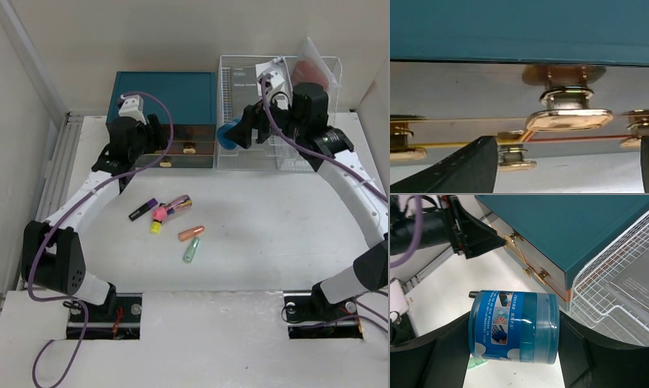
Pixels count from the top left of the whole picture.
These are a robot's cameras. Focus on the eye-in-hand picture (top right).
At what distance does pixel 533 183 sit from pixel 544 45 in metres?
0.238

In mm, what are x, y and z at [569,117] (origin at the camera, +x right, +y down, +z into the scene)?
(22, 9, 163)

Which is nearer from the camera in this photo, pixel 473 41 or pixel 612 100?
pixel 473 41

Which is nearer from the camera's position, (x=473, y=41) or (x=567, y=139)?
(x=473, y=41)

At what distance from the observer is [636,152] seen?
0.383 metres

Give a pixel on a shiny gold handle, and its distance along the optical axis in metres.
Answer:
(569,117), 0.163 metres

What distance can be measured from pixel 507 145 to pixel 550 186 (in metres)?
0.092

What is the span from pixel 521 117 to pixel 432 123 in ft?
0.156

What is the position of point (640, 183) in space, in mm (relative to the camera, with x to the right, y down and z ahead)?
(125, 90, 372)

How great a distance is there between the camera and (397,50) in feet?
0.422

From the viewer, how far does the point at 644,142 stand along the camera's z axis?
0.131 metres

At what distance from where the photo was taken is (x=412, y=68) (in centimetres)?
13.5

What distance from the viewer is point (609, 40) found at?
5.75 inches

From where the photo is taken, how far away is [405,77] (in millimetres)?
144

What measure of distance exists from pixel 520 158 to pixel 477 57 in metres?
0.188

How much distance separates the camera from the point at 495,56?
0.440 ft

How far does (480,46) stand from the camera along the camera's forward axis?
0.134 m

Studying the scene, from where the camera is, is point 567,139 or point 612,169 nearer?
point 567,139
